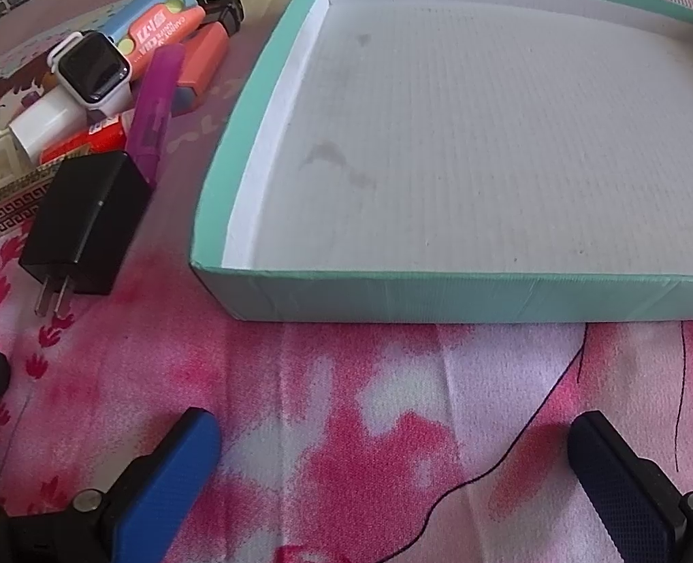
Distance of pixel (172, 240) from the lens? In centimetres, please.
approx. 15.2 centimeters
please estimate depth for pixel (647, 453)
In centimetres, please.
approx. 8.9 centimeters
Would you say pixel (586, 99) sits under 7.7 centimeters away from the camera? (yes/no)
no
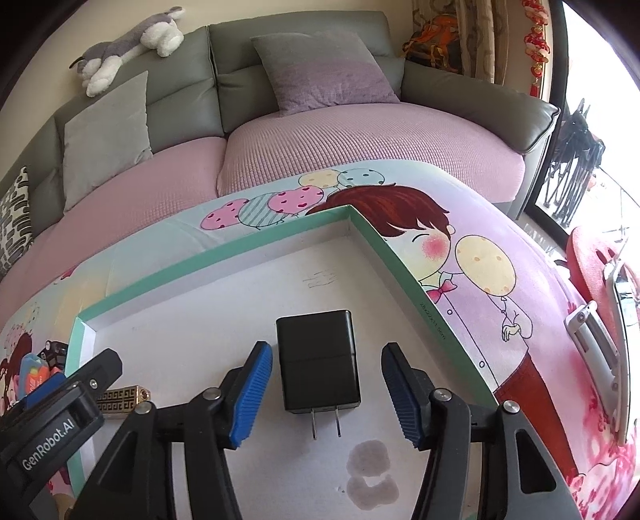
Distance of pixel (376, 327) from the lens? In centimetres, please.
approx. 16.0 centimeters
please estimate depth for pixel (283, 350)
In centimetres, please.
approx. 12.4 centimeters
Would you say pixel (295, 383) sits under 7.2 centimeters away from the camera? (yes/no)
no
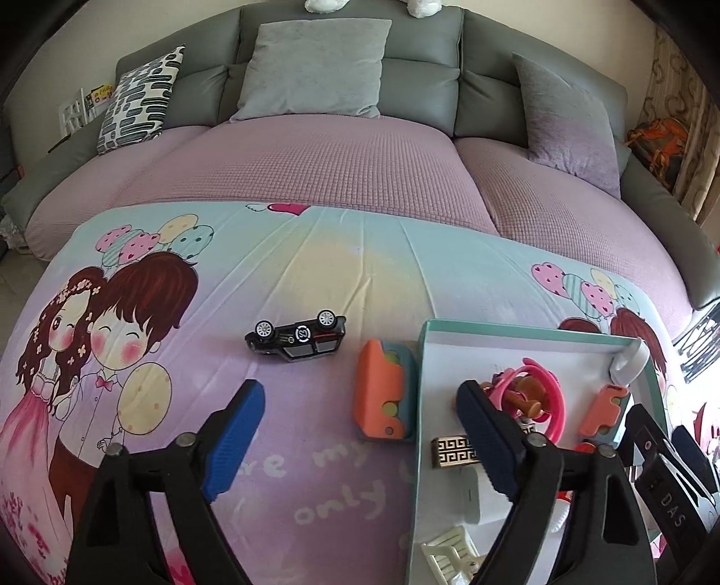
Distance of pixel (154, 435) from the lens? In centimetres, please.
approx. 15.4 centimeters
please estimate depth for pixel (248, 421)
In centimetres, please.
approx. 8.9 centimeters
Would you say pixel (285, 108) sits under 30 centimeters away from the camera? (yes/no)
no
